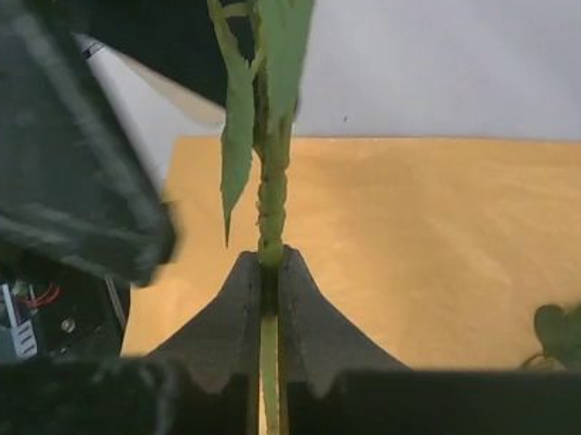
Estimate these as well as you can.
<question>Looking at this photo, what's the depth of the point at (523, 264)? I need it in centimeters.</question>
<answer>Approximately 44.4 cm.</answer>
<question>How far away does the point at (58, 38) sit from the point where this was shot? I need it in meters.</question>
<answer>Maybe 0.075 m.</answer>
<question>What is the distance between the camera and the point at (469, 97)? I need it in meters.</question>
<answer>The depth is 0.500 m.</answer>
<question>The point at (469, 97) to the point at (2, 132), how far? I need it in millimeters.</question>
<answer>Best guess: 474 mm.</answer>
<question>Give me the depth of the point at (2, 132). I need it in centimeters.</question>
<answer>8.3 cm.</answer>
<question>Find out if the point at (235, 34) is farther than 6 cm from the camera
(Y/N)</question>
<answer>Y</answer>
